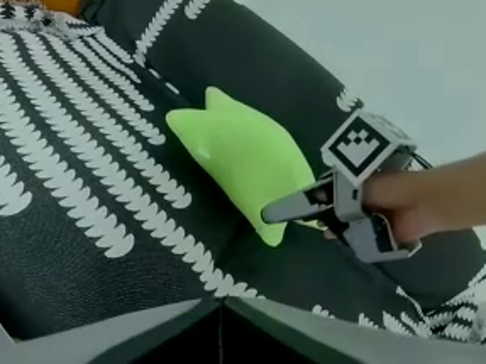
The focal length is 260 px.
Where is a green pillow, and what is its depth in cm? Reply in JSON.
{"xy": [256, 163], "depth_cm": 42.8}
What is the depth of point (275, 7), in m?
0.62
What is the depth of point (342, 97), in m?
0.61
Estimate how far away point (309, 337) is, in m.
0.07
